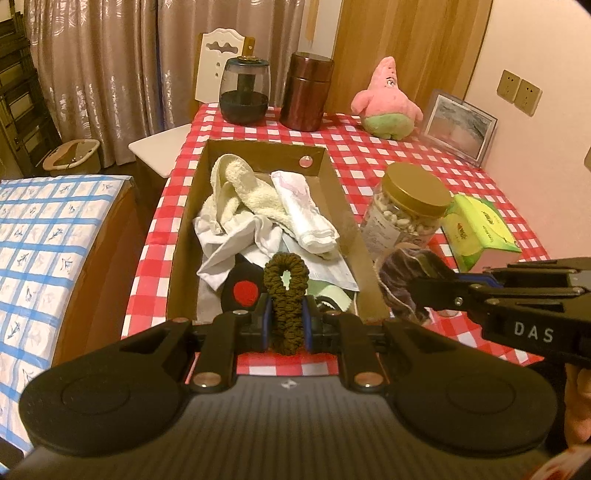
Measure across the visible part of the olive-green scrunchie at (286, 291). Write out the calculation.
True size ≈ 6.1 cm
Edges: (281, 353), (287, 253)
Size in the image = √((287 - 281)² + (353 - 253)²) = 100 px
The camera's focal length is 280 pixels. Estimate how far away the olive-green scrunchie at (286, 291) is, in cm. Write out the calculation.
Depth = focal length · true size / size in the image = 280 · 6.1 / 100 = 17.1 cm
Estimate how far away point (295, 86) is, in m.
0.592
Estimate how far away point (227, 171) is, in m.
0.313
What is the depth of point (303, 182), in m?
0.362
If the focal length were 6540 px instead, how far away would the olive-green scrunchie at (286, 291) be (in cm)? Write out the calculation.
Depth = focal length · true size / size in the image = 6540 · 6.1 / 100 = 398.9 cm
